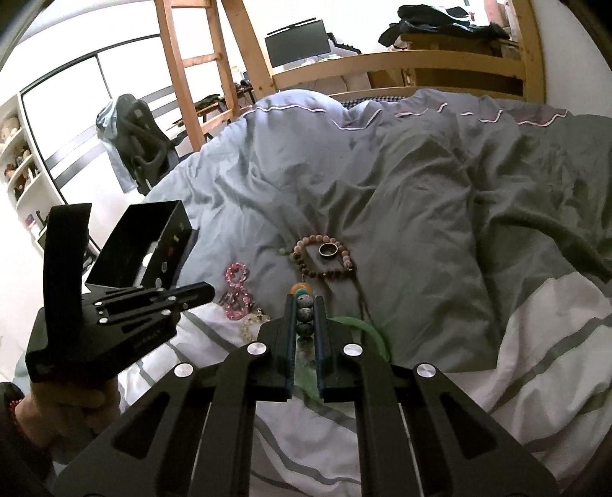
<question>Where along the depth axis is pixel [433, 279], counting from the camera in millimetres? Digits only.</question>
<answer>149</answer>
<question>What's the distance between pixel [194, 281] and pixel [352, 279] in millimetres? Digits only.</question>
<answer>191</answer>
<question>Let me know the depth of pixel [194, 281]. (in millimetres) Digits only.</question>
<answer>272</answer>
